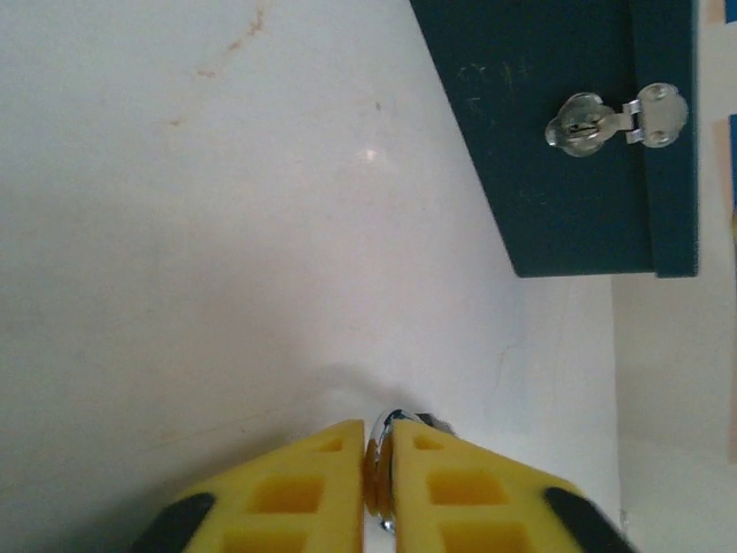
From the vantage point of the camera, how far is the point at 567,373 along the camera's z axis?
1.044 ft

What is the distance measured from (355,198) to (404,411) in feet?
0.206

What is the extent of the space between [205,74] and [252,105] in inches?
0.44

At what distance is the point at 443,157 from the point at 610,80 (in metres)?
0.056

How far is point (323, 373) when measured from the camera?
103mm

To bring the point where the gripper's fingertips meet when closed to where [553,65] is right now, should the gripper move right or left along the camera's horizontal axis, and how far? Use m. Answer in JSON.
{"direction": "right", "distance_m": 0.056}

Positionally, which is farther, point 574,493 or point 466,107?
point 466,107

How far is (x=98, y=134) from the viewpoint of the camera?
65 millimetres

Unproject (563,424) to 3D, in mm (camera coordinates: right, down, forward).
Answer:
(132, 101, 306)

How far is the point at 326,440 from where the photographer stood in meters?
0.081

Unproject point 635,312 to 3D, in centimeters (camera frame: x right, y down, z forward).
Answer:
(34.8, 4.8, 58.8)

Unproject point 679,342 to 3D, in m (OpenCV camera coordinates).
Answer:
(0.389, 0.084, 0.561)

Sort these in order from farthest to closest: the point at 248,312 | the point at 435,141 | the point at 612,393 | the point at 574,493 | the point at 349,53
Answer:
the point at 612,393
the point at 435,141
the point at 349,53
the point at 248,312
the point at 574,493

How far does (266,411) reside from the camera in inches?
3.51

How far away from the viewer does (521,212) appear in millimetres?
191

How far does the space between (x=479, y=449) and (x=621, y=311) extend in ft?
1.997

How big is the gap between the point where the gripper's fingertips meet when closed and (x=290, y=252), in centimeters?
4.4

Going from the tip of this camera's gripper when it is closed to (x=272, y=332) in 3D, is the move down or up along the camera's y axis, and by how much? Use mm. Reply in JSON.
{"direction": "up", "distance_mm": 23}

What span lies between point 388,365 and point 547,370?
0.181 m

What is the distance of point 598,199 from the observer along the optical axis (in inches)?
6.69

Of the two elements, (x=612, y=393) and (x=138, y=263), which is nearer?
(x=138, y=263)

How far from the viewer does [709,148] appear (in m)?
0.549

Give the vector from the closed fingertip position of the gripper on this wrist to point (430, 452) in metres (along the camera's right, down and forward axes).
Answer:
(0.009, -0.005, -0.018)

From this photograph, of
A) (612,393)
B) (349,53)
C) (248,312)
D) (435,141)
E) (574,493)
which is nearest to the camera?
(574,493)

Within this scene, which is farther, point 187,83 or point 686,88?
point 686,88

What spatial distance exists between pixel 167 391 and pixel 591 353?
404 mm

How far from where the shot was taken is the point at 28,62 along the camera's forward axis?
0.058 metres
